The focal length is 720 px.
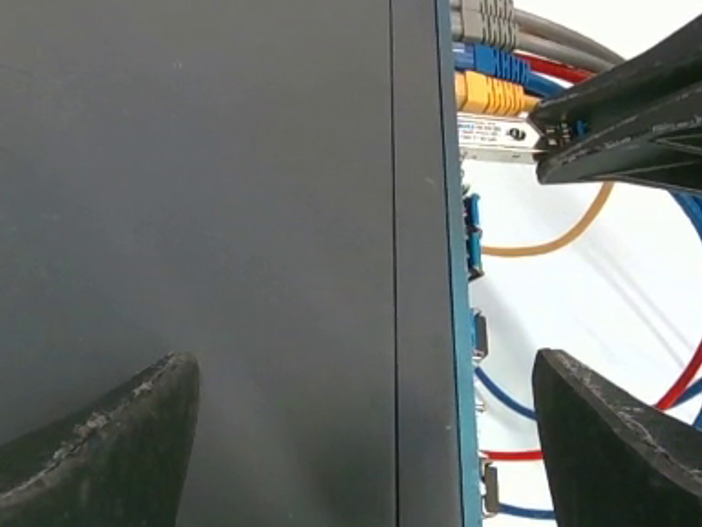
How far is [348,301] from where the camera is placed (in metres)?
0.194

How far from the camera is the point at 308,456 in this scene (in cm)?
17.3

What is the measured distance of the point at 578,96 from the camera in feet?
0.779

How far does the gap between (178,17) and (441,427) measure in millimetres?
149

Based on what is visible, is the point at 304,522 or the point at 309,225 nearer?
the point at 304,522

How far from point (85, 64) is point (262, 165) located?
2.39 inches

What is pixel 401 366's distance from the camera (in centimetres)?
18.8

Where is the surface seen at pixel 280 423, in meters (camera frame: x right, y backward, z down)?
(-0.017, -0.176, 0.039)

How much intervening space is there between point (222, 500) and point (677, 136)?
17.6 cm

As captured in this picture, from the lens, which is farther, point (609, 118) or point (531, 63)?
point (531, 63)

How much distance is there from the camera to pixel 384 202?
21.1 cm

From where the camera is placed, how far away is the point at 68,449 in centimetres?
9.3

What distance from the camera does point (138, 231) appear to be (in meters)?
0.191

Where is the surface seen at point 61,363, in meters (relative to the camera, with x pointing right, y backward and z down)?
(-0.069, -0.172, 0.024)

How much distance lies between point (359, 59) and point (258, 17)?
0.115 ft

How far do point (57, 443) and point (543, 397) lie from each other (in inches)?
3.53

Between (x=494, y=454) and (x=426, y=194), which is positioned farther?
(x=494, y=454)

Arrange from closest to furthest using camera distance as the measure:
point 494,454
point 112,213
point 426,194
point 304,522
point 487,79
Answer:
point 304,522
point 112,213
point 426,194
point 487,79
point 494,454

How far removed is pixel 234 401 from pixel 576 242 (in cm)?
46.5

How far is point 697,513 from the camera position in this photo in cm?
7.3

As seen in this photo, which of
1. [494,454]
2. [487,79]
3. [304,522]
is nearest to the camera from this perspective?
[304,522]

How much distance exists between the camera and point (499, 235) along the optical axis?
1.885ft

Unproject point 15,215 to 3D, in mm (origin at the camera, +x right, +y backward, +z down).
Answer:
(-87, -187, -12)
